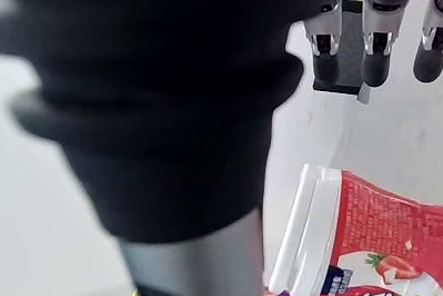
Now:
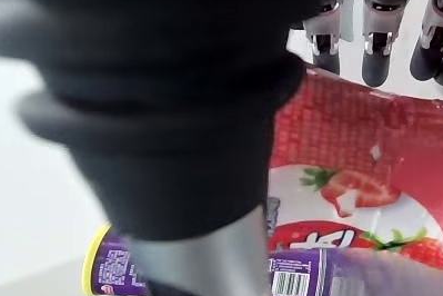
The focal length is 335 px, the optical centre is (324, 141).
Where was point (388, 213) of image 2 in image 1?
[414, 283]
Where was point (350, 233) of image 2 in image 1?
[389, 295]
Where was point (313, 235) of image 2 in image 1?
[367, 294]
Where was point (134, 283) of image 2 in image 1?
out of view
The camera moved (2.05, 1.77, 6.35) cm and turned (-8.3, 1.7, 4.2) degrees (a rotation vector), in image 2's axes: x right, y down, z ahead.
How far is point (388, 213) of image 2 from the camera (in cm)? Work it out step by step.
Same point in image 1: (414, 283)
Lens distortion: small
With the camera's turn undone = (414, 283) rotated by (8.3, -1.7, -4.2) degrees = (407, 222)
Shift in x = 407 - 388 = 19 px
Pixels from centre = 407 - 324 = 83 px
Depth = (focal length × move right - pixels from centre × move ahead) / shift = (335 × 2.05 - 83 × 6.35) / 19 = (686.75 - 527.05) / 19 = 159.7 / 19 = 8.4 cm
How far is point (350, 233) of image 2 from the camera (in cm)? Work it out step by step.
Same point in image 1: (389, 295)
Lens distortion: small
With the camera's turn undone = (389, 295) rotated by (8.3, -1.7, -4.2) degrees = (384, 234)
Shift in x = 384 - 350 = 34 px
Pixels from centre = 384 - 324 = 60 px
Depth = (focal length × move right - pixels from centre × move ahead) / shift = (335 × 2.05 - 60 × 6.35) / 34 = (686.75 - 381) / 34 = 305.75 / 34 = 9.0 cm
